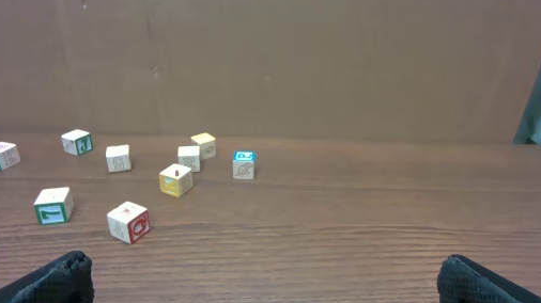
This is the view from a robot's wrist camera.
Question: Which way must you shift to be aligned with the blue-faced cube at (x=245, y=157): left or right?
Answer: left

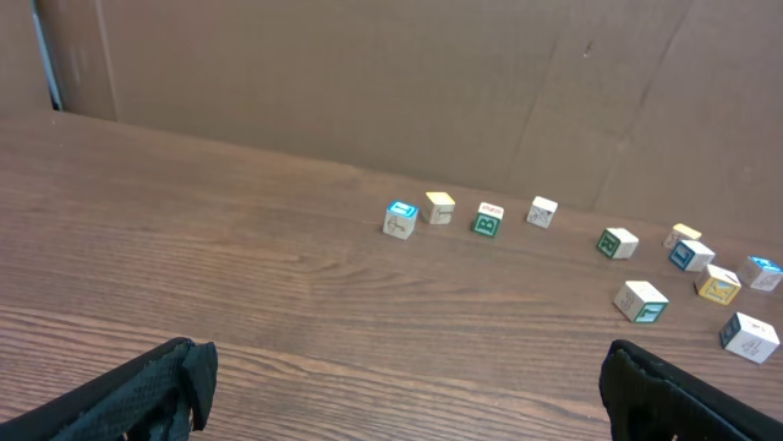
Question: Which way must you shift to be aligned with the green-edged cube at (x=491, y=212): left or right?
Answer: right

